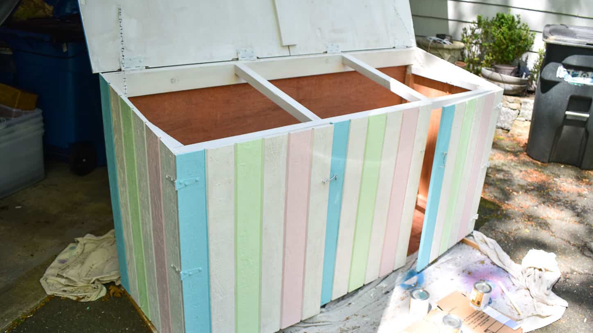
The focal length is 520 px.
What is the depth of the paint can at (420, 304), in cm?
304.7
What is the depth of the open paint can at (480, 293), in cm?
314.1
